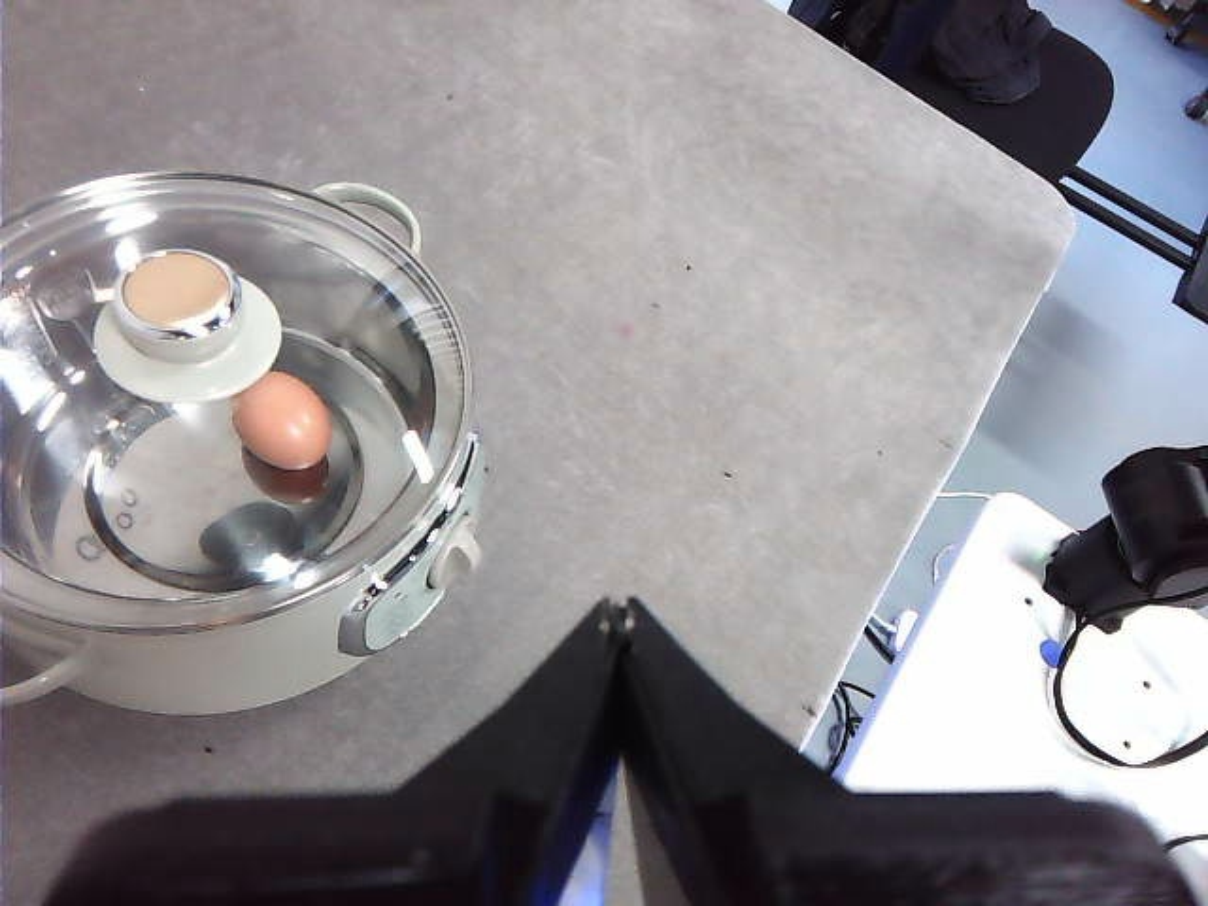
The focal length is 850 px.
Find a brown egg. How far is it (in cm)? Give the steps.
Location: (284, 419)
Endpoints: (248, 450), (320, 398)
Apparent span = √((320 − 248)² + (450 − 398)²) = 89 px
True span ≈ 4.4 cm
Depth = focal length × true span ÷ apparent span = 850 × 4.4 ÷ 89 = 42.0 cm
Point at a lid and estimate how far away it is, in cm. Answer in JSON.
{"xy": [157, 287], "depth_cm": 33.7}
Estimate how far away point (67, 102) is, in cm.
61.7
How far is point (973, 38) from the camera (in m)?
1.471
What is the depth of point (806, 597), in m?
0.551
